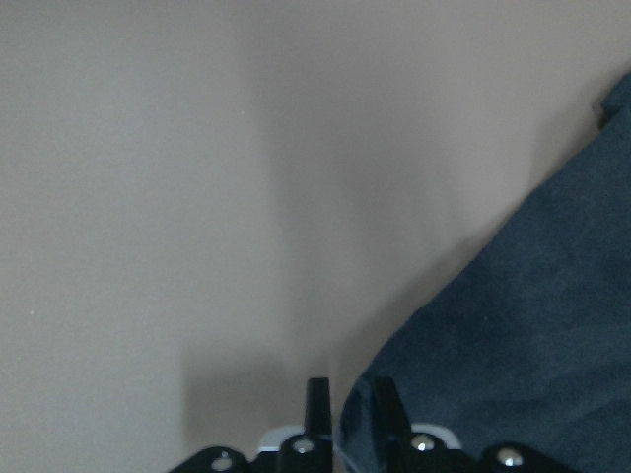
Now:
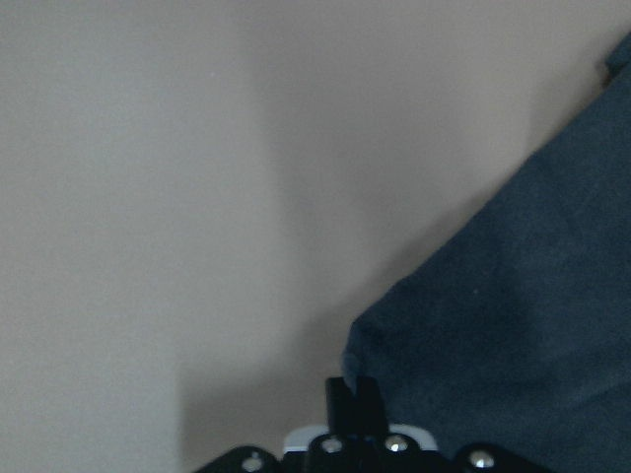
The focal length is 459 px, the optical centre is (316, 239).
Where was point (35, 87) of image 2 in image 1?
[77, 130]
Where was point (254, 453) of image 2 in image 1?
on the gripper
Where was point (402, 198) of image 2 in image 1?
[414, 238]
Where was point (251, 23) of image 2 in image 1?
[276, 71]
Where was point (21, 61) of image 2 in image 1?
[63, 105]
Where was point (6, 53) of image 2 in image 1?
[49, 97]
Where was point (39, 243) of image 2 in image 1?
[85, 279]
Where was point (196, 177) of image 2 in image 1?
[227, 218]
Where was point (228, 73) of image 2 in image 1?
[255, 119]
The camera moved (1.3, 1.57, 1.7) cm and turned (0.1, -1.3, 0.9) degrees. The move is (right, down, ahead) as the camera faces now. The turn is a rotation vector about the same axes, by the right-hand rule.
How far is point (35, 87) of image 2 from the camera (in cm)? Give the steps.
In image 1: (77, 130)
Lens distortion: small
Corrected for the turn = (77, 130) rotated by (-0.1, 1.3, -0.9) degrees = (89, 136)
Shift in x = 89 − 35 = 54 px
Pixels from centre = 89 − 316 = -227 px
Depth = (focal length × move right − pixels from centre × move ahead) / shift = (459 × 1.3 − (-227) × 1.7) / 54 = (596.7 − (-385.9)) / 54 = 982.6 / 54 = 18.2 cm
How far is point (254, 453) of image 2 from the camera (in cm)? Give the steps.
In image 1: it moves with the camera, so can't triangulate
Estimated depth ≈ 10.8 cm
